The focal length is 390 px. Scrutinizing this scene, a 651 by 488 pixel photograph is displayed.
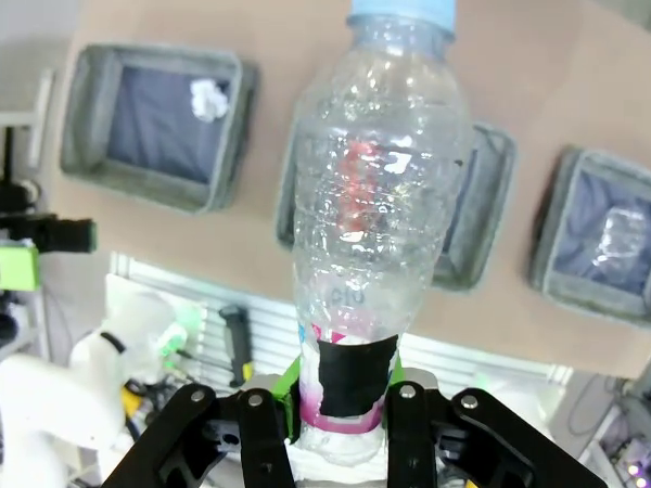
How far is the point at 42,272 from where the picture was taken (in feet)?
5.737

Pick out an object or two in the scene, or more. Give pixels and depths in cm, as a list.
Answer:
- bottle [375,218]: 8.8 cm

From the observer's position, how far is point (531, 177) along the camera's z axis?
0.526 m

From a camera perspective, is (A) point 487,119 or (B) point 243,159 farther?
(B) point 243,159

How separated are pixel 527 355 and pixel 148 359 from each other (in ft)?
2.302

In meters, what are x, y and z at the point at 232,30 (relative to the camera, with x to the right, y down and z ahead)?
(-0.137, -0.320, 0.529)

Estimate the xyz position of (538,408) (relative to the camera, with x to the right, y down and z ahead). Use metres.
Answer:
(0.452, 0.345, 0.710)

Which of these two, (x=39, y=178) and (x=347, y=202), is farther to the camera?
(x=39, y=178)

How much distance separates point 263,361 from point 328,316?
76.7 cm

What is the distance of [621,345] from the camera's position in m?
0.566

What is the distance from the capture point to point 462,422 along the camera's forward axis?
9.5 cm

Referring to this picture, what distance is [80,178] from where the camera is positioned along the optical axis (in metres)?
0.544

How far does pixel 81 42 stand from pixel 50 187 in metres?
1.391

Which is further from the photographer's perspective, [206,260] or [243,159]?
[206,260]

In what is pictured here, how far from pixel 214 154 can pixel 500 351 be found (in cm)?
55.0

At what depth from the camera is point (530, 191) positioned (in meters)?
0.531

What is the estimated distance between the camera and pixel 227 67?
0.516m

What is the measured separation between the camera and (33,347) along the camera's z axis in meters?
1.861
